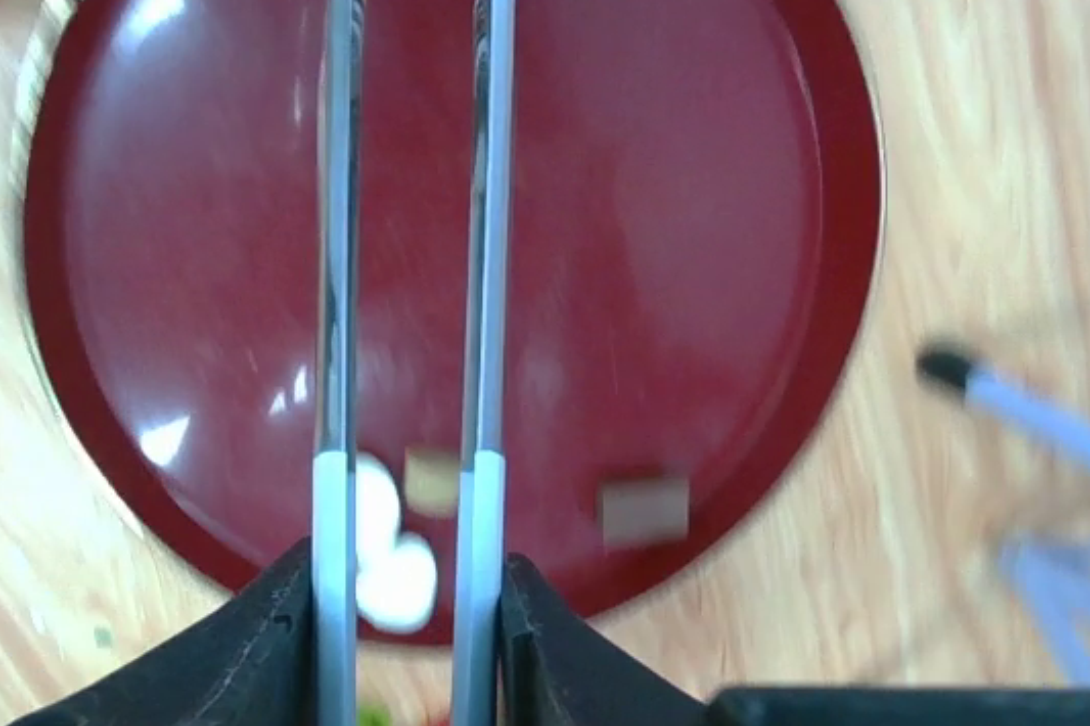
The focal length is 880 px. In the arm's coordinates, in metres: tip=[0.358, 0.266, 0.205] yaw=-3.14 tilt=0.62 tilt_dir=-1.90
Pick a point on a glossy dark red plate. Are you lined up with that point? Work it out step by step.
Glossy dark red plate: pixel (698, 152)
Where the gripper would land if lowered vertically: (410, 561)
Gap right in the image ≈ 0.142 m
Gap up in the image ≈ 0.073 m
Image right, in the arm's axes = (cos(yaw), sin(yaw)) = (cos(-3.14), sin(-3.14)) = (-1.000, -0.002)
Image up, in the arm's axes = (-sin(yaw), cos(yaw)) = (0.002, -1.000)
Move = gap right × image right + gap up × image up = 0.142 × (-1.000, -0.002) + 0.073 × (0.002, -1.000) = (-0.142, -0.073) m
Target = tip + move = (0.358, 0.266) + (-0.142, -0.073) = (0.216, 0.193) m
Length of the move = √((-0.142)² + (-0.073)²) = 0.160 m
Lined up (within 0.02 m)? 0.160 ≥ 0.02, so no
